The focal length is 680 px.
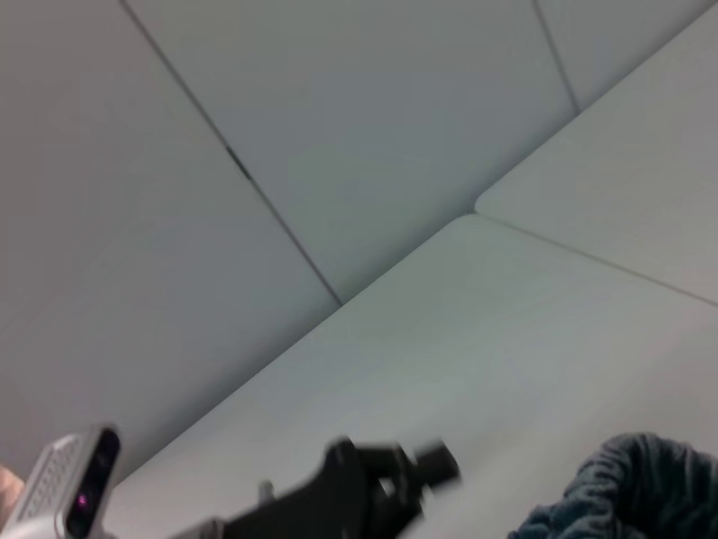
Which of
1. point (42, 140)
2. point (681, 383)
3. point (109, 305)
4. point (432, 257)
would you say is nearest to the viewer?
point (681, 383)

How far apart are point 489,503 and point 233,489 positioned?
257 millimetres

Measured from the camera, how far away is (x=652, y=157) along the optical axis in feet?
2.260

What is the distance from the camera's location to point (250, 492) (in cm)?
61.1

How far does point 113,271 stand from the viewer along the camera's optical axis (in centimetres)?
66.0

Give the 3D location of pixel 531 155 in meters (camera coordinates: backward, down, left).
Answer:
(-0.812, -0.138, -0.196)

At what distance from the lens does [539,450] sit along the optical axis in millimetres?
491

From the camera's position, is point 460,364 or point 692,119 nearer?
point 460,364

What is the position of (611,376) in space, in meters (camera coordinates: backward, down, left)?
(-0.508, 0.078, -0.182)

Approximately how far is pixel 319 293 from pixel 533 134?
319 mm

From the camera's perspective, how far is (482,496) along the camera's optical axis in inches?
19.09

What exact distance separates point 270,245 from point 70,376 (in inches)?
9.31

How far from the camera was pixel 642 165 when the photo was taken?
2.253ft

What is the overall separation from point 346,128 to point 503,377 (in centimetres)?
31.0

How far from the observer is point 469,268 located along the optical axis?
70.1 cm

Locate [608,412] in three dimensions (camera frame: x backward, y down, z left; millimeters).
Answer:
(-485, 100, -172)

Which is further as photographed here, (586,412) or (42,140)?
(42,140)

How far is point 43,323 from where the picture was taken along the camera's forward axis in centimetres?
64.9

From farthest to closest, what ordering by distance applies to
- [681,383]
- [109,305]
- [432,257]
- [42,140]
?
1. [432,257]
2. [109,305]
3. [42,140]
4. [681,383]

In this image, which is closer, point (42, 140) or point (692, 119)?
point (42, 140)

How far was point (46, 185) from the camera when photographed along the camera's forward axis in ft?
1.995

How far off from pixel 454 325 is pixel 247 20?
0.343 m

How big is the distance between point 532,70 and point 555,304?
320 millimetres
